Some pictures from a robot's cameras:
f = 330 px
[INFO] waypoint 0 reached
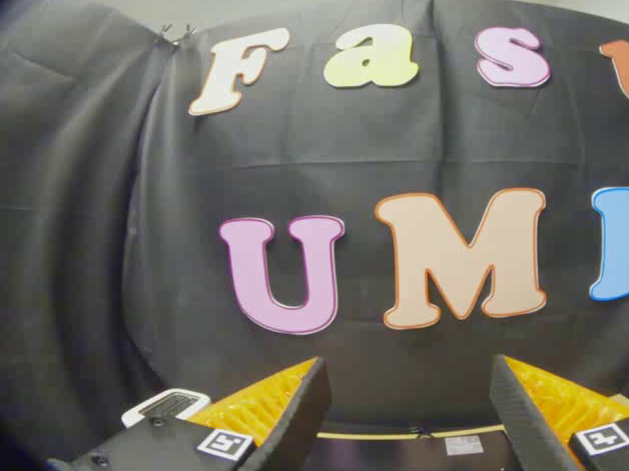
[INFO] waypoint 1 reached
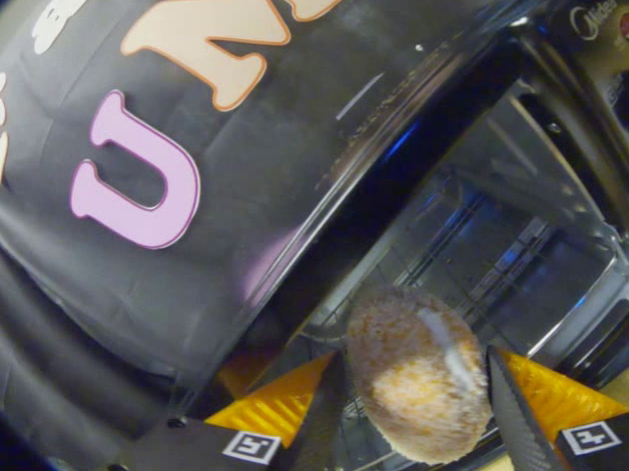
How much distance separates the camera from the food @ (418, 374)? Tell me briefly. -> Roughly 9.9 cm.
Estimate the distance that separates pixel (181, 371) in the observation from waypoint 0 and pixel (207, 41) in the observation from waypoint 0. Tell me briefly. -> Just about 112.2 cm.
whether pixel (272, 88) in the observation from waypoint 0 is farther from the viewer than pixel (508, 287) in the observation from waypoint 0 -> yes
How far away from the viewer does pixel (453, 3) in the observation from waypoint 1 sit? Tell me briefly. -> About 42.8 cm from the camera.
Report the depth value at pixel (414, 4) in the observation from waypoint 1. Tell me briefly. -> Estimated at 43.6 cm.
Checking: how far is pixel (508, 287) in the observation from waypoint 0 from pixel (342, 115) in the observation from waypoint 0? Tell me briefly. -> approx 57.1 cm
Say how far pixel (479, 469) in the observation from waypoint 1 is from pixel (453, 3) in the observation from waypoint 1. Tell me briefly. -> Straight line: 74.5 cm.
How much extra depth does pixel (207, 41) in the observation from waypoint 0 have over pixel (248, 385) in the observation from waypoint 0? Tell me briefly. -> 12.0 cm more distance.
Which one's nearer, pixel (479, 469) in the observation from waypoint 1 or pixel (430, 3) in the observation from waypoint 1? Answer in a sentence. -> Pixel (479, 469) in the observation from waypoint 1 is closer to the camera.
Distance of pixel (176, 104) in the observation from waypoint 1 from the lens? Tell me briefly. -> Around 50.6 cm.
